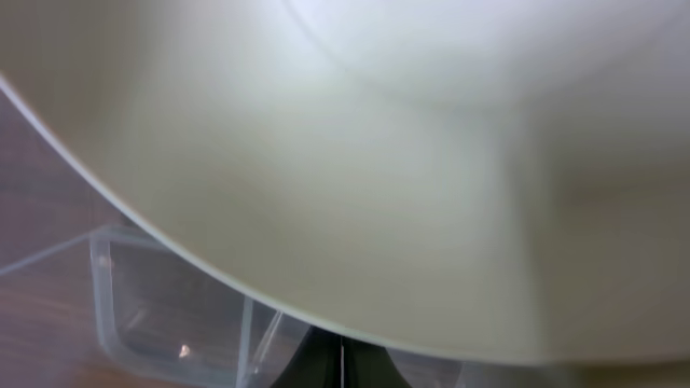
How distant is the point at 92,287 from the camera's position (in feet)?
0.538

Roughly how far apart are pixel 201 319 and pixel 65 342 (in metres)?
0.076

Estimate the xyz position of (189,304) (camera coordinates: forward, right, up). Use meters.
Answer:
(0.163, -0.073, -0.051)

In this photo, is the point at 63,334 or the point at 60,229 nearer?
the point at 60,229

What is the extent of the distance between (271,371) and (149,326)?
6.3 cm

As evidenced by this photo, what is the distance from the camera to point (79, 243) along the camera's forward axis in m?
0.157

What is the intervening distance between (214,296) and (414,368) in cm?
10.0

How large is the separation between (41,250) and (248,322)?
0.329 ft

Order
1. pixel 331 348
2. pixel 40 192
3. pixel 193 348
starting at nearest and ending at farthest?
pixel 331 348, pixel 40 192, pixel 193 348

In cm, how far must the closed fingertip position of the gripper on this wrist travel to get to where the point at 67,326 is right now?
16.1

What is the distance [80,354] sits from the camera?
0.178 meters

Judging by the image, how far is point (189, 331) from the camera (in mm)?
169

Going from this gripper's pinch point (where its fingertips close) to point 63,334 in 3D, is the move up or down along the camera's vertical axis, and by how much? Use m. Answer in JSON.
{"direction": "down", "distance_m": 0.037}

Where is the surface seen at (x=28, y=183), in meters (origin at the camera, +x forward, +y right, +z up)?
(0.149, -0.136, 0.005)

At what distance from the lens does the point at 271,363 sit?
17.2 centimetres

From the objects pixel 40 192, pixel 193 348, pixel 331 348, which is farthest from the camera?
pixel 193 348

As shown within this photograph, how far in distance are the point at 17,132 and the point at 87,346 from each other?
0.109 meters

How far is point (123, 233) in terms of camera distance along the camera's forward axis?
153mm

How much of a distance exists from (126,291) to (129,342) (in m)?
0.030

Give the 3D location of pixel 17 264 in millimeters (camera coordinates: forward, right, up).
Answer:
(162, -153, -33)

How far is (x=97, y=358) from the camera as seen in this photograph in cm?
17.8

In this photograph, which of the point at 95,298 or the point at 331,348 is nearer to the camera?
the point at 331,348

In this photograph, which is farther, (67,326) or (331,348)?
(67,326)

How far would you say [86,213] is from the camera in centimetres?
15.1

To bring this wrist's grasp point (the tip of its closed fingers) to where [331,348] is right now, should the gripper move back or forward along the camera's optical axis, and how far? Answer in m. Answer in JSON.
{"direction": "back", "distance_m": 0.027}

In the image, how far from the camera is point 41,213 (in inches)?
6.02

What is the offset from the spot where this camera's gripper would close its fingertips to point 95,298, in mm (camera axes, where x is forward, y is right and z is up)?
(71, -118, -16)
